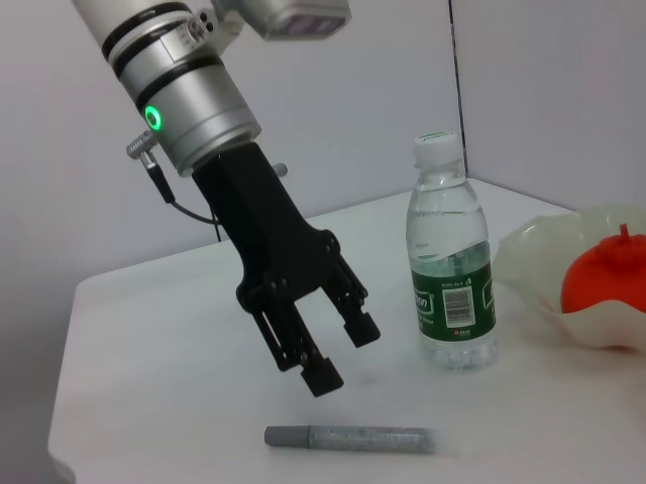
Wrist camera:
how far point <310, 295> from point <357, 364>
In centimeters, please. roughly 15.6 centimeters
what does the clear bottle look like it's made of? it looks like it's made of clear plastic.
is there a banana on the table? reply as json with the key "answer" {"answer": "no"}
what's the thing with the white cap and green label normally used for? it's normally used for holding water to drink.
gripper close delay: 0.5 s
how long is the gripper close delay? 0.5 s
Checking: how far is the spot at <348, 439> from my camera right now? In centimeters, please. roughly 40.0 centimeters
Estimate, in the real 3D scene, the distance from point <200, 66> to the spot at <348, 439>. In centimeters, please. roughly 24.9 centimeters
Which object, point <200, 66> or point <539, 410>, has more distance to the camera? point <539, 410>
